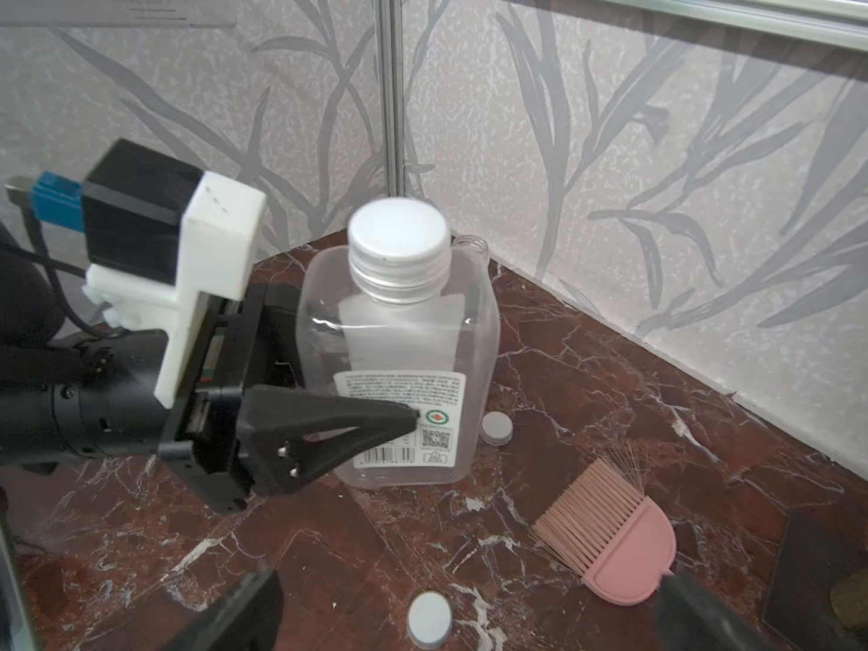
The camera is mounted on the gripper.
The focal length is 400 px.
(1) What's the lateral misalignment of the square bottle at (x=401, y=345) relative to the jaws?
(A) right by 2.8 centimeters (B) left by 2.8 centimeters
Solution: (B)
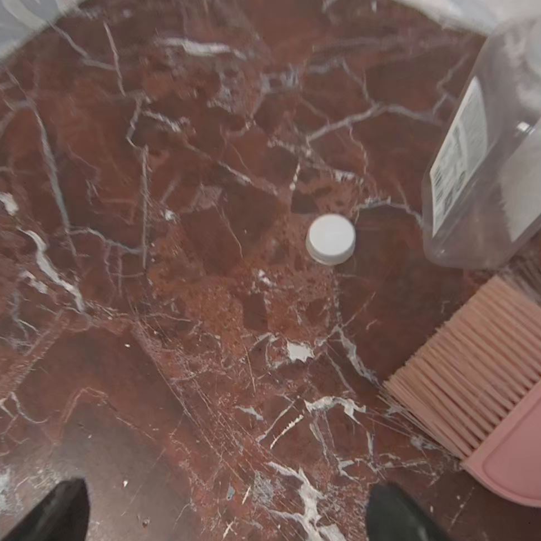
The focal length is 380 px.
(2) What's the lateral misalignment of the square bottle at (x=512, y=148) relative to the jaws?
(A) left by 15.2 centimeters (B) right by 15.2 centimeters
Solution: (B)
